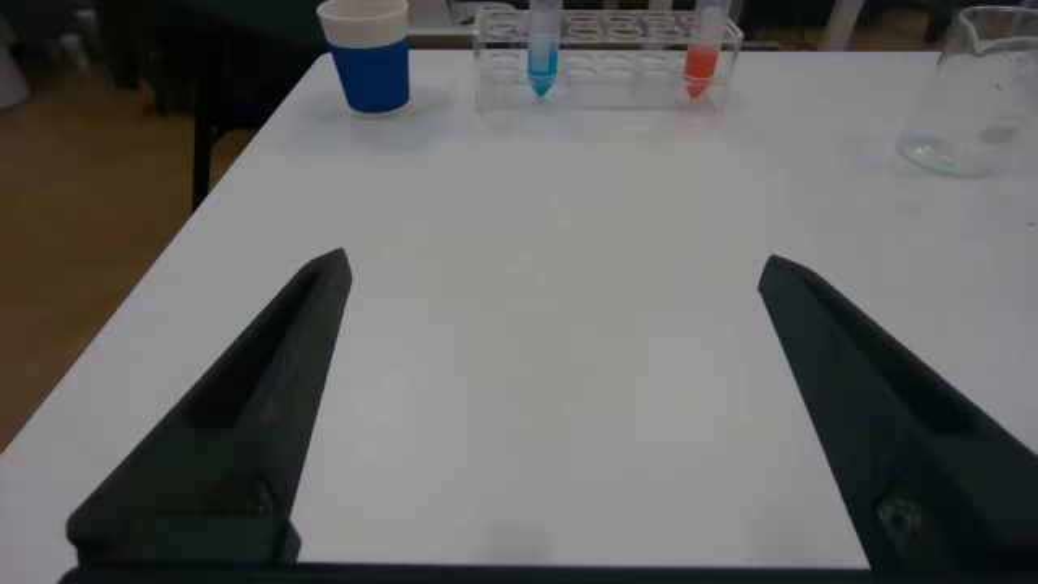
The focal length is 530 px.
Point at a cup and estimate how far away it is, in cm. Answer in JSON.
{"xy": [373, 80], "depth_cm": 46.6}
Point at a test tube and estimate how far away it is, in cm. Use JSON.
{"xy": [542, 25], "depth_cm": 45.5}
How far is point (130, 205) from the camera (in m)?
1.678
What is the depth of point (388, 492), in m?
0.232
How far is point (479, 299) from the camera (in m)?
0.320
